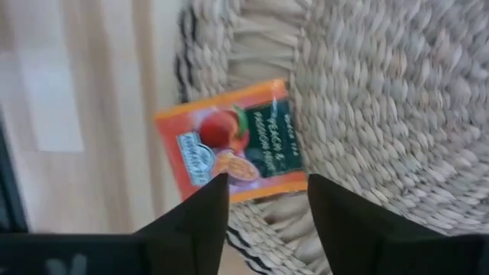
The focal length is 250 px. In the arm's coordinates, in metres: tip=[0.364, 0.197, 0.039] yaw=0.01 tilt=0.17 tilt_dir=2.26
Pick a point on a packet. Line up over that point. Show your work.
Packet: at (228, 133)
Going straight down, the gripper lands at: (270, 158)
Offset right in the image ≈ -0.024 m
Offset up in the image ≈ 0.014 m
Image right, in the arm's axes = (cos(yaw), sin(yaw)) = (cos(0.01), sin(0.01)) = (1.000, 0.010)
Image up, in the arm's axes = (-sin(yaw), cos(yaw)) = (-0.010, 1.000)
Move = offset right · image right + offset up · image up = -0.024 · (1.000, 0.010) + 0.014 · (-0.010, 1.000) = (-0.024, 0.014) m
Goal = tip + move = (0.364, 0.197) + (-0.024, 0.014) = (0.340, 0.211) m
Length of the move = √((-0.024)² + 0.014²) = 0.028 m
Already lined up (within 0.02 m)? 0.028 ≥ 0.02, so no
